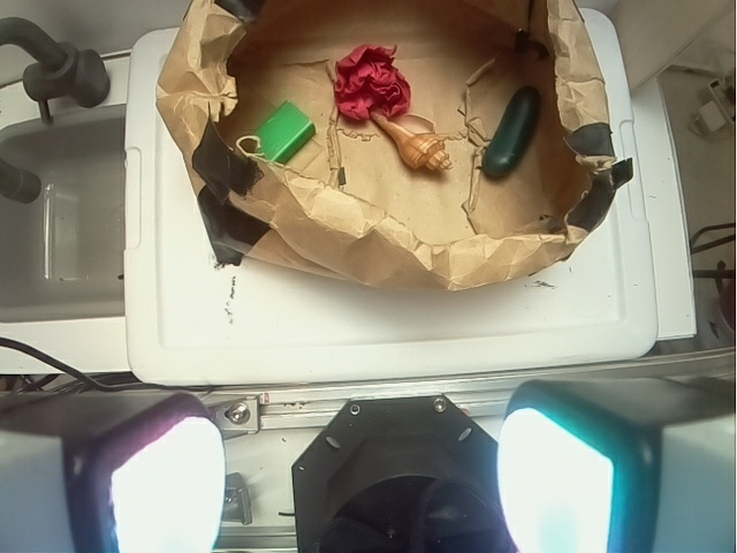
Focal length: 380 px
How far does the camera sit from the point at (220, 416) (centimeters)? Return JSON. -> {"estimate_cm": 31.7}
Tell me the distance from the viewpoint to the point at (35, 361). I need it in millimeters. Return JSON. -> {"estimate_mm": 336}
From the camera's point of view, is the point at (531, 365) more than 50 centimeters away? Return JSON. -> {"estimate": false}
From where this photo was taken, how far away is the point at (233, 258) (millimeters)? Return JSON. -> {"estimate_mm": 315}
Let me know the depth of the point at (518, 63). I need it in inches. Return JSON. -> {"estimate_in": 11.6}
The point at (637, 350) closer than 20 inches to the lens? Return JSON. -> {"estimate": true}
